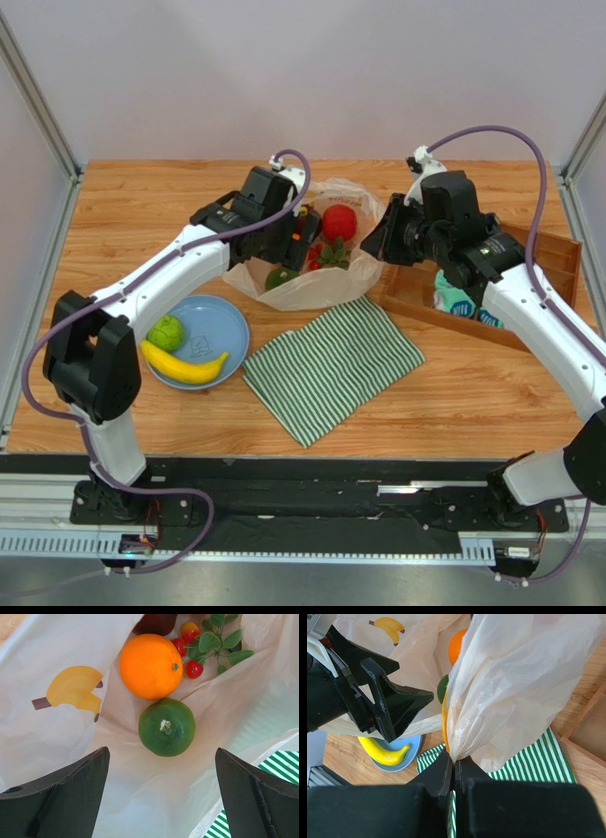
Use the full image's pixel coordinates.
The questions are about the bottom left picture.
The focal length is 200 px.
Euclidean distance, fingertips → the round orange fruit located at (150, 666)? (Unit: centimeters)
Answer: 10.7
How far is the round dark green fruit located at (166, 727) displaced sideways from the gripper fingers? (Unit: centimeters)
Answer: right by 0.5
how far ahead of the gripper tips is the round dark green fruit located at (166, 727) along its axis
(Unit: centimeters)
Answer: 7.0
